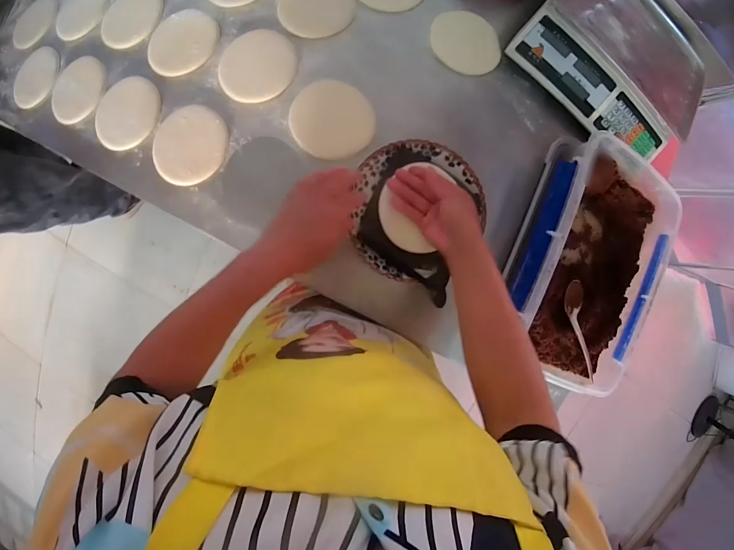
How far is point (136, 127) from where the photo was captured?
48.2 centimetres

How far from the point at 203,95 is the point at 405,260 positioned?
0.39m

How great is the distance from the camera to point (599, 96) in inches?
19.92

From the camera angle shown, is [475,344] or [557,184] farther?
[557,184]

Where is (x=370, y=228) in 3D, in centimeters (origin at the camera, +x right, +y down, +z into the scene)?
(0.5, -6.3, 52.8)

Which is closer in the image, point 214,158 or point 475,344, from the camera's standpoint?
point 475,344

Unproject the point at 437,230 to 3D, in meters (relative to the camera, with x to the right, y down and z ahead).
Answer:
(0.090, -0.057, 0.490)

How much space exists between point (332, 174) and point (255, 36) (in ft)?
0.94

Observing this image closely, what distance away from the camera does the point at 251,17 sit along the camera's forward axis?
19.15 inches

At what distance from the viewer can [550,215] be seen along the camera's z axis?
0.50 meters

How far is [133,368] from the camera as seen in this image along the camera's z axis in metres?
0.32

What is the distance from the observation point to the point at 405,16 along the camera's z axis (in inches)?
20.13

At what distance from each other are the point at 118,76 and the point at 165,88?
0.10m

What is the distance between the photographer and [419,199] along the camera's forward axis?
20.19 inches

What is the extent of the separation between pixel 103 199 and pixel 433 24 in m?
1.06

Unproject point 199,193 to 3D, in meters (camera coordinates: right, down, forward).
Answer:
(-0.240, -0.120, 0.512)

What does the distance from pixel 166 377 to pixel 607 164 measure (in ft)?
2.12

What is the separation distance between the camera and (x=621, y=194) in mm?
548

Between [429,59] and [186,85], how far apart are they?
1.219 ft

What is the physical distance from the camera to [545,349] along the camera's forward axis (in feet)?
1.78
